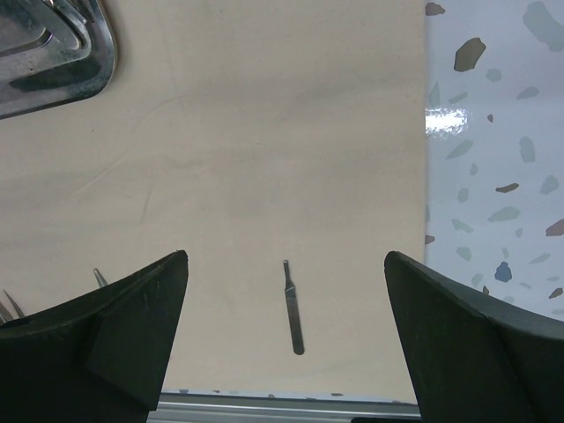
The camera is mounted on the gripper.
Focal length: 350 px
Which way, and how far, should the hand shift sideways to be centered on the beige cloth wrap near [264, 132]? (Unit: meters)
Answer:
Left by 0.015 m
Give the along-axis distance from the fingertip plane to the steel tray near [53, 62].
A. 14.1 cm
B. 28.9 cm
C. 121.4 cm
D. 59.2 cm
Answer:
A.
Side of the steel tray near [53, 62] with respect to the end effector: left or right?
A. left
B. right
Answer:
A.
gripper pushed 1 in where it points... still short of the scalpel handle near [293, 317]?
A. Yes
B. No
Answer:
A.
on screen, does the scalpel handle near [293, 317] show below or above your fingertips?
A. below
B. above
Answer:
A.
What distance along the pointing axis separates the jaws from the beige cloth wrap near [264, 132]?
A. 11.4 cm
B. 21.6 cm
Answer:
A.
